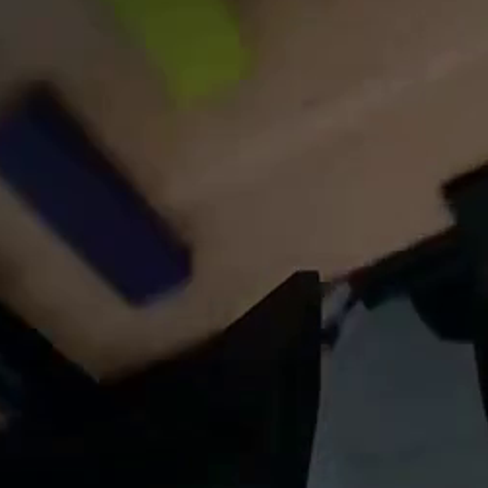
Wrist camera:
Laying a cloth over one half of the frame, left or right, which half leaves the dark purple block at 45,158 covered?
Left.
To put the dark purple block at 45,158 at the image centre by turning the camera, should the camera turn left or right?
Left.
